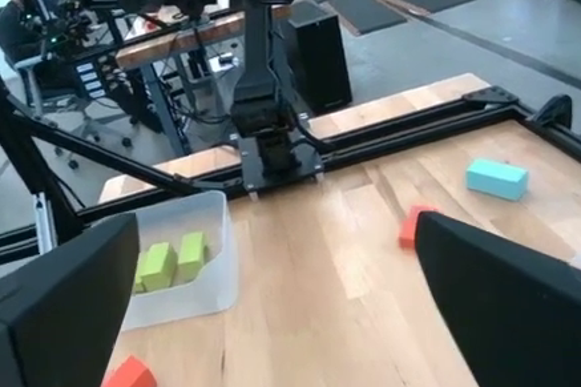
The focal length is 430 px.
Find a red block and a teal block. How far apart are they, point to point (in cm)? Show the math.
Red block: at (137, 375), depth ~ 41.8 cm
Teal block: at (497, 180), depth ~ 51.2 cm
Gap across the image ~ 45.6 cm
Depth gap = 51.2 - 41.8 = 9.4 cm
Total distance = sqrt(gap across the image**2 + depth gap**2) = sqrt(45.6**2 + 9.4**2) = 46.6 cm
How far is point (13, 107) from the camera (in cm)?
59.0
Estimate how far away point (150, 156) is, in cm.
247.9
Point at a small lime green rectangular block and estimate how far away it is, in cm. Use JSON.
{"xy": [160, 257], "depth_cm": 55.4}
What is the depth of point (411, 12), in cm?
369.7
